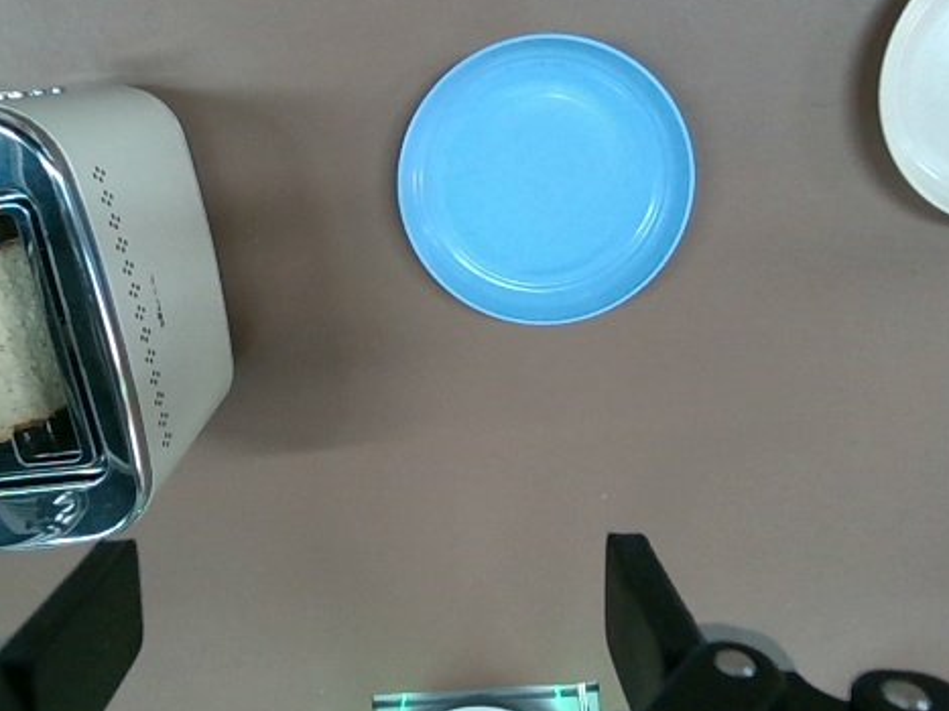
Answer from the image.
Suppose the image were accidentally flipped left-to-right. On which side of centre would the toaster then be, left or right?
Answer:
right
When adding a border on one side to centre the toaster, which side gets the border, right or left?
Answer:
left
